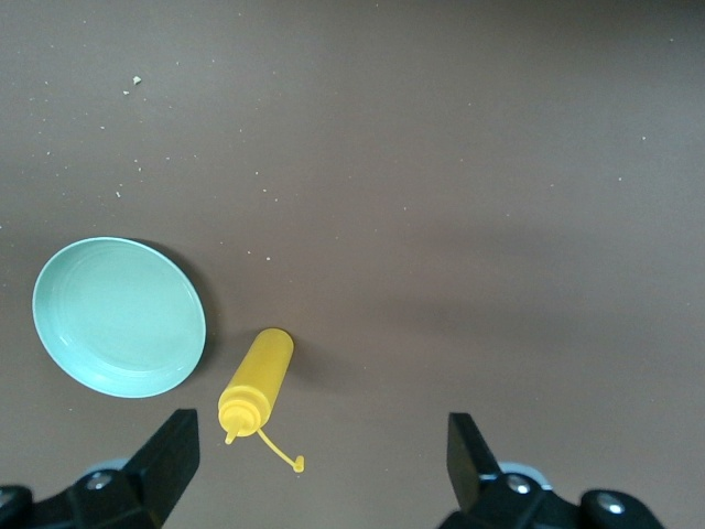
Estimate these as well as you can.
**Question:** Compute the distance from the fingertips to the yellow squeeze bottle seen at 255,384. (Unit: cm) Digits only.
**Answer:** 24.8

